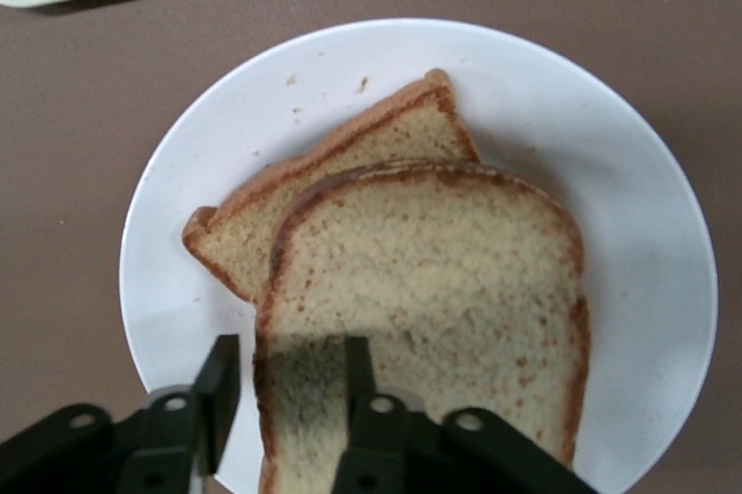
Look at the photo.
Could you work out the full three-part move from my fingertips to the plate at pixel x=543, y=121?
(a) left: 3.4 in / up: 3.1 in / forward: 0.7 in
(b) right: 3.4 in / up: 3.1 in / forward: 0.7 in
(c) right: 3.4 in / down: 3.1 in / forward: 0.7 in
(d) left: 3.4 in / down: 3.1 in / forward: 0.7 in
b
